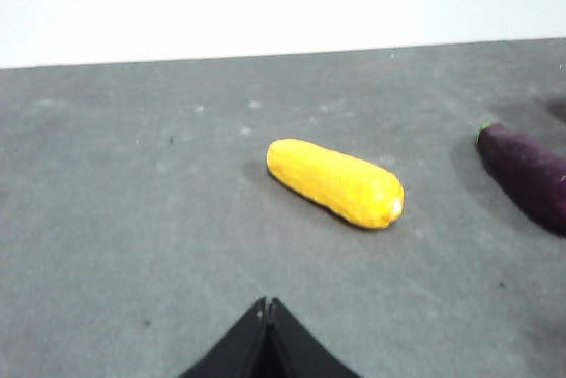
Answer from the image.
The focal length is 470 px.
Forward distance along the gripper's axis, fingertips to the small purple eggplant?
A: 22 centimeters
B: 34 centimeters
A
Forward distance along the gripper's axis, fingertips to the yellow lumpy vegetable?
A: 45 centimeters
B: 22 centimeters
B
Please check if the fingers are aligned to the yellow lumpy vegetable within 2 centimeters.
A: Yes
B: No
B
